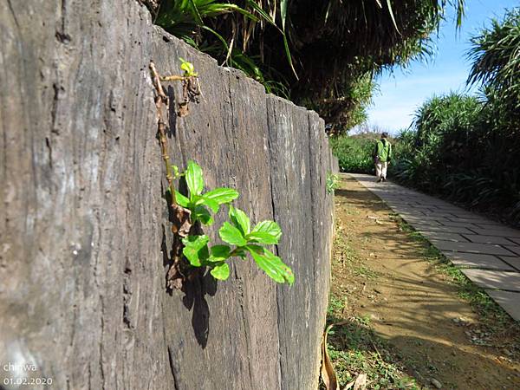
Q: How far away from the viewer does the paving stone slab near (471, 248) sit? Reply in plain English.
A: From where the picture was taken, the paving stone slab near (471, 248) is about 3050 millimeters away.
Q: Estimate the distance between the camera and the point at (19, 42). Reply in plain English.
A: The distance between the lens and the point at (19, 42) is 627 millimeters.
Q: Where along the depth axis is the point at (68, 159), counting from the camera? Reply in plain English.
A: The point at (68, 159) appears at a camera distance of 660 millimeters.
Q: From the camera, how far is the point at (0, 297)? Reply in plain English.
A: By my estimate, the point at (0, 297) is 620 millimeters from the camera.
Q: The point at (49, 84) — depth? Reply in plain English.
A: Relative to the camera, the point at (49, 84) sits at a depth of 646 millimeters.
